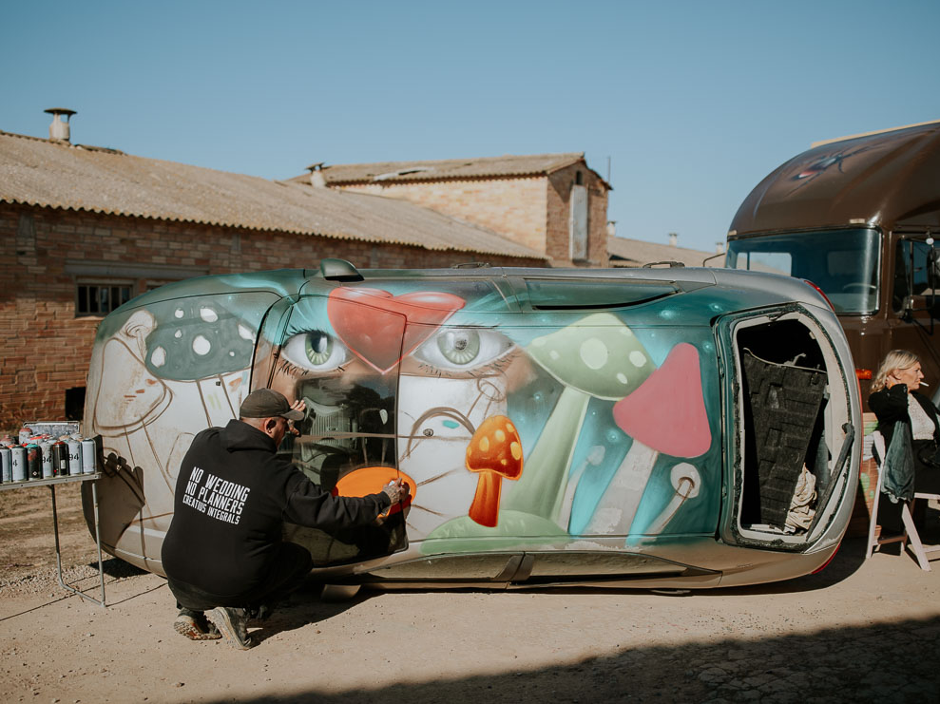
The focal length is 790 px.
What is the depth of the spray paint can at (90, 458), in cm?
494.1
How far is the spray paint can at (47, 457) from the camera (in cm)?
485.5
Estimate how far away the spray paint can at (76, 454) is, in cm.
491.8
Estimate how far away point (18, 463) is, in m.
4.781
